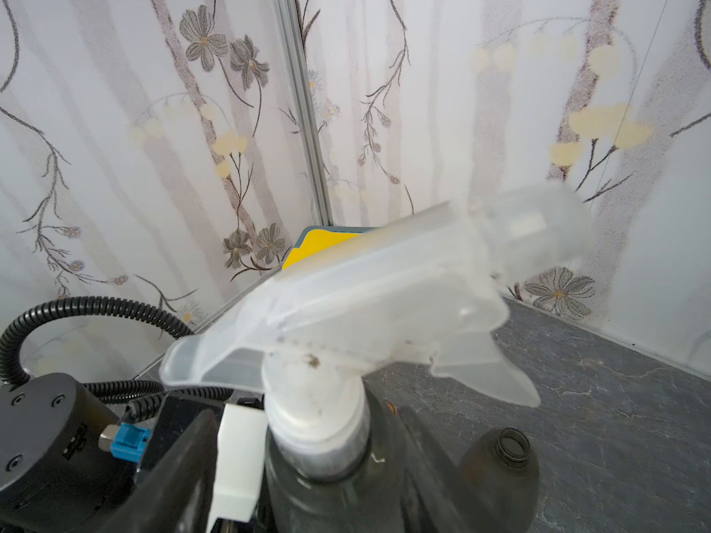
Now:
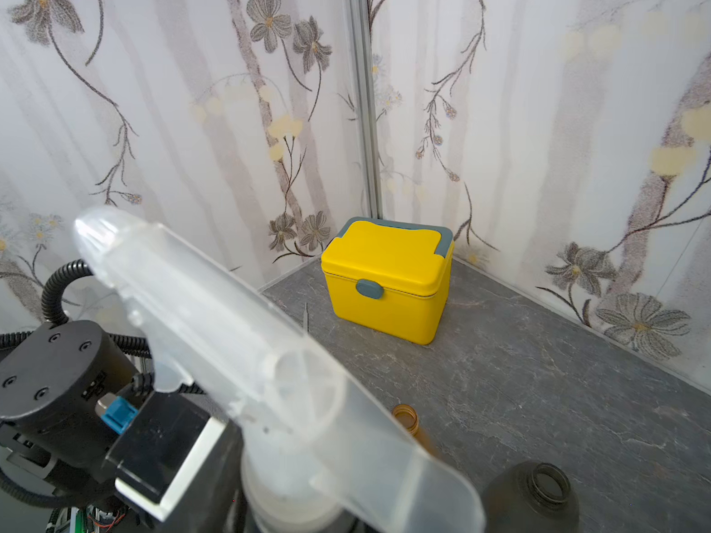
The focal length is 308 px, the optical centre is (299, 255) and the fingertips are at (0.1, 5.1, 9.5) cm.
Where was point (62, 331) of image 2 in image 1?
[26, 390]
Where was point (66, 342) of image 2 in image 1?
[34, 401]
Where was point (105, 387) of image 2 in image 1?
[87, 439]
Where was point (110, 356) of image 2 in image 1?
[88, 406]
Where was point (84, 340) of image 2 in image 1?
[56, 394]
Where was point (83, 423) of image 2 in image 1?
[67, 485]
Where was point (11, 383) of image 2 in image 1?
out of view
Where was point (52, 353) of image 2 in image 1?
[18, 416]
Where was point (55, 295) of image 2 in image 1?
[11, 351]
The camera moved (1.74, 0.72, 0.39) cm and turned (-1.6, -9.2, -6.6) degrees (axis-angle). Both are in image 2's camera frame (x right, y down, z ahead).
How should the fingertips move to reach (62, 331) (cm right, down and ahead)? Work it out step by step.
In image 1: (26, 390)
Lens distortion: small
Corrected for the turn = (26, 390) rotated by (1.6, 9.2, 6.6) degrees = (95, 339)
Shift in x = 95 - 62 = 33 px
Pixels from centre = 95 - 299 = -204 px
Depth = (focal length × move right - pixels from centre × move ahead) / shift = (308 × 1.74 - (-204) × 0.39) / 33 = (535.92 - (-79.56)) / 33 = 615.48 / 33 = 18.7 cm
Right of the camera ≈ -14.5 cm
Down from the camera ≈ 4.3 cm
From the fingertips = (right, down, depth) - fingertips = (-14.5, 4.3, 18.7) - (0.1, 5.1, 9.5) = (-14.6, -0.8, 9.2) cm
Is that point where the fingertips would close? no
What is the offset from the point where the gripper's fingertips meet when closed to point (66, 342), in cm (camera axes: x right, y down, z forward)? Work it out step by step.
In image 1: (34, 401)
Lens distortion: small
Corrected for the turn = (34, 401) rotated by (1.6, 9.2, 6.6) degrees = (100, 350)
Shift in x = 100 - 66 = 34 px
Pixels from centre = 100 - 299 = -199 px
Depth = (focal length × move right - pixels from centre × move ahead) / shift = (308 × 1.74 - (-199) × 0.39) / 34 = (535.92 - (-77.61)) / 34 = 613.53 / 34 = 18.0 cm
Right of the camera ≈ -13.7 cm
Down from the camera ≈ 4.8 cm
From the fingertips = (right, down, depth) - fingertips = (-13.7, 4.8, 18.0) - (0.1, 5.1, 9.5) = (-13.8, -0.3, 8.5) cm
Is that point where the fingertips would close? no
